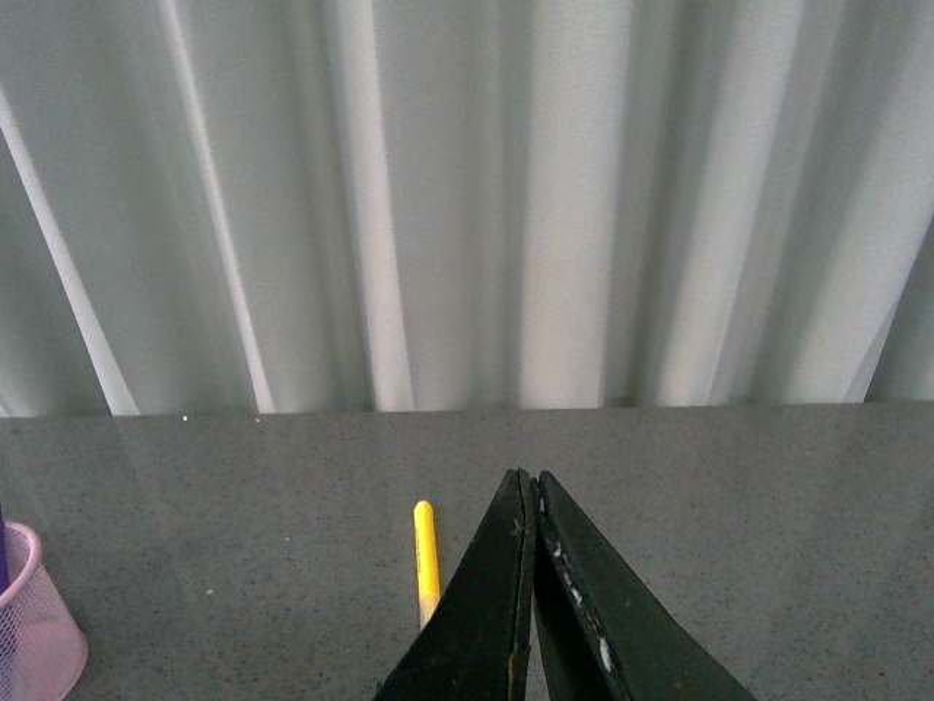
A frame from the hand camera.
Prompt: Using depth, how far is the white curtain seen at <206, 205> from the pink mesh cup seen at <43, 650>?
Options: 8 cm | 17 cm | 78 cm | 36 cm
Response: 36 cm

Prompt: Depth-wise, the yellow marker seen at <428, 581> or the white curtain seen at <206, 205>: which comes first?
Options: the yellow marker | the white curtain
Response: the yellow marker

